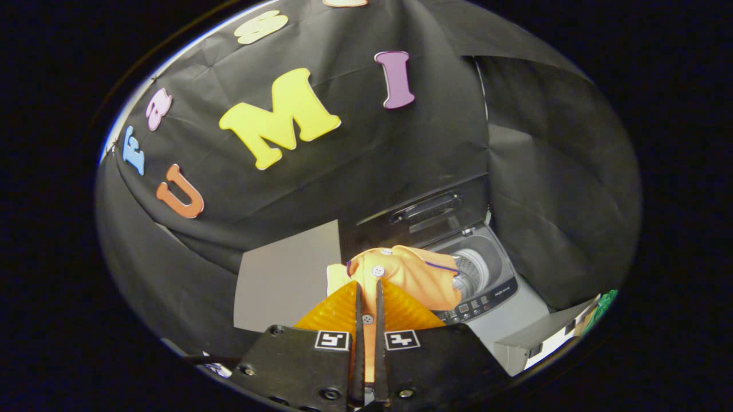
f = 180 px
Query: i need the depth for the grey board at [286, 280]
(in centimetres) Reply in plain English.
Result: Roughly 36.5 centimeters from the viewpoint.
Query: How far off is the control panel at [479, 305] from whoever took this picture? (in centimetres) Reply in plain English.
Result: Its depth is about 35.3 centimeters.
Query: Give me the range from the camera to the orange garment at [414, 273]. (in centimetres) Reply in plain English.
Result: Depth: 14.8 centimeters.
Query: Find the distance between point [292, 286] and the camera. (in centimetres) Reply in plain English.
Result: 34.8 centimeters.
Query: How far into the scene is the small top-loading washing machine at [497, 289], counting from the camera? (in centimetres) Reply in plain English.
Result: That's 36.1 centimeters.
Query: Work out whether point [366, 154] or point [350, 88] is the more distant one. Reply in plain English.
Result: point [366, 154]
